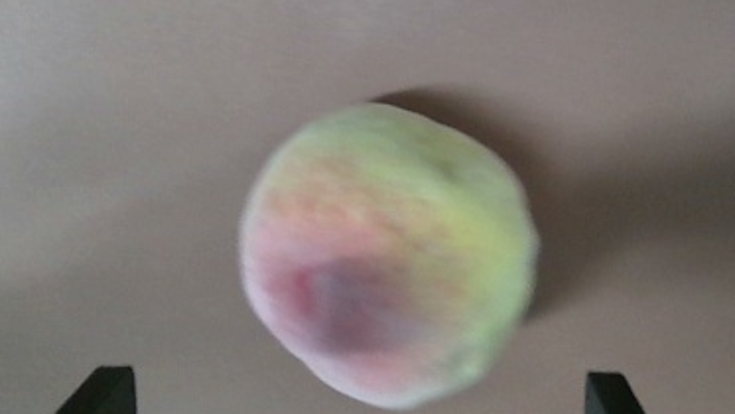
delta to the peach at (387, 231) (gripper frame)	0.4 cm right, 3.0 cm up and 1.7 cm forward
